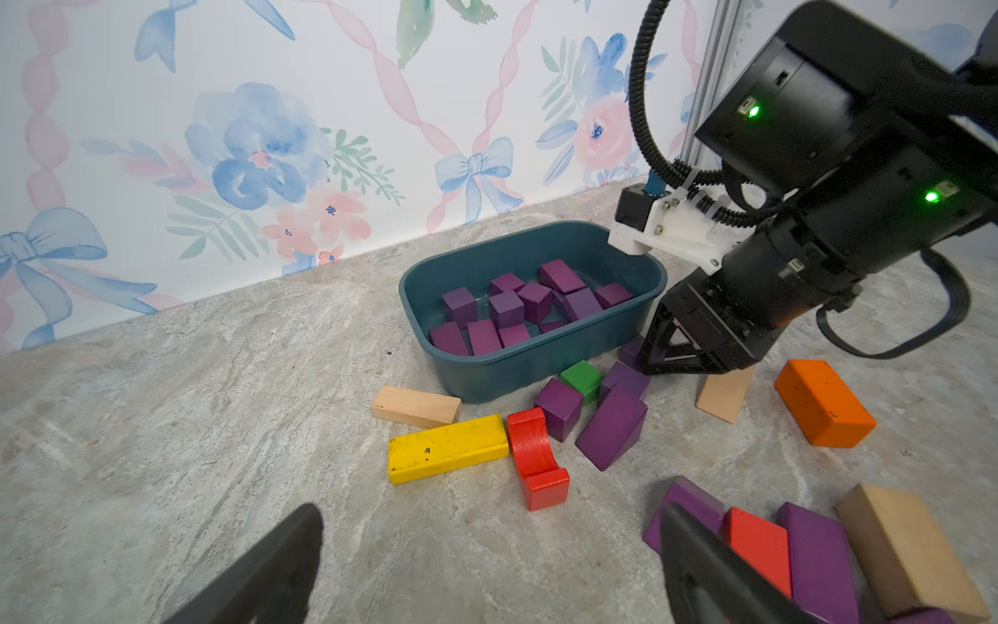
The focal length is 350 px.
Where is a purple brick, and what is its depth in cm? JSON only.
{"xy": [823, 590], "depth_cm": 18.7}
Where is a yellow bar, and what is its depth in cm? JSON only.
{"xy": [452, 447], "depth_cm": 26.3}
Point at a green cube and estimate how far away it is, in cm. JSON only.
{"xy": [583, 378], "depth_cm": 30.6}
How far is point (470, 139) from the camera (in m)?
0.555
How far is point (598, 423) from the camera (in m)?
0.268
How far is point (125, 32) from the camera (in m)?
0.351
